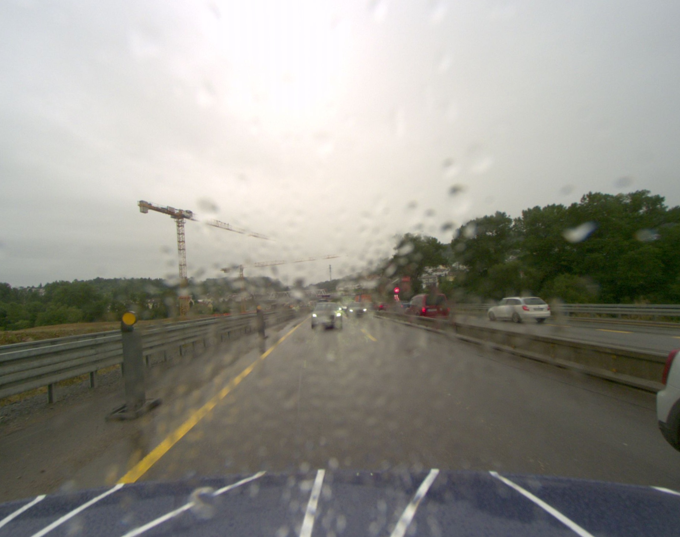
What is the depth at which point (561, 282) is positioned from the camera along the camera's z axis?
73.4m

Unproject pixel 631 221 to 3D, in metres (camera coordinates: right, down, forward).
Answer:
(64.09, -9.91, 79.48)

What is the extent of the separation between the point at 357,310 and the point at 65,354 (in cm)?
2842

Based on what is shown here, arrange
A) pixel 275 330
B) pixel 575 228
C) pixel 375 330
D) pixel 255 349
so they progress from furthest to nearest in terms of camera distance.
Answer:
pixel 575 228 > pixel 275 330 > pixel 375 330 > pixel 255 349

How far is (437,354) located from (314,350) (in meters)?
3.88

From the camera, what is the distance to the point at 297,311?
4086 centimetres

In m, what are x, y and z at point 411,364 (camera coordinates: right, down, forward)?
(1.77, 2.43, 8.35)

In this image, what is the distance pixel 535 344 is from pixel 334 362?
188 inches

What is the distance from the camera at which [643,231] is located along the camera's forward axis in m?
76.3

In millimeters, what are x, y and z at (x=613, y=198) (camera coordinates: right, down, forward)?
(59881, -14798, 79591)

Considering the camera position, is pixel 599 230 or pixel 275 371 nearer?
pixel 275 371

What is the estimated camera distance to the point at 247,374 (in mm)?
7676

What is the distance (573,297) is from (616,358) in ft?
270

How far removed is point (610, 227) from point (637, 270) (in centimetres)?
1029

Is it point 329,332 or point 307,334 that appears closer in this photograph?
point 307,334

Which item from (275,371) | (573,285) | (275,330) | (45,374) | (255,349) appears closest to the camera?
(45,374)

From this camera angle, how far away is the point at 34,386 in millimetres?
4863

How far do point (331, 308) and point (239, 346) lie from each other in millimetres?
9664

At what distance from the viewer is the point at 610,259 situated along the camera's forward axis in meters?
77.2

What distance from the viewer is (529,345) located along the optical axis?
7.98 m

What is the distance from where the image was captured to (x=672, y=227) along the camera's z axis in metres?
85.1

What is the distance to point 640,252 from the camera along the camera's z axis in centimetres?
7215

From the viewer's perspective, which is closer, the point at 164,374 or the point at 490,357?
the point at 164,374
